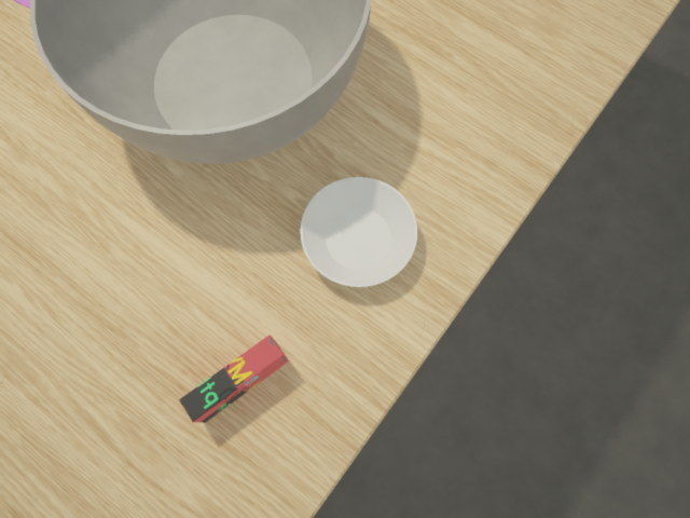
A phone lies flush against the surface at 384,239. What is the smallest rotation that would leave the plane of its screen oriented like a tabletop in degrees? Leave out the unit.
0
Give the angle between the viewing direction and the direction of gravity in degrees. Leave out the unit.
18
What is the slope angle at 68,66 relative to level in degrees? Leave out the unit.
78
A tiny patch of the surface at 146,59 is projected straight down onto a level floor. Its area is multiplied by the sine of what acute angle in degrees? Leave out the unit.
44
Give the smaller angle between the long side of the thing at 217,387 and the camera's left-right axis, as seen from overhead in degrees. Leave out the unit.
37
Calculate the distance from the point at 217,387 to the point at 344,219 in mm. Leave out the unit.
164
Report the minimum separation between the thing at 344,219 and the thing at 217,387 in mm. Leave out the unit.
59
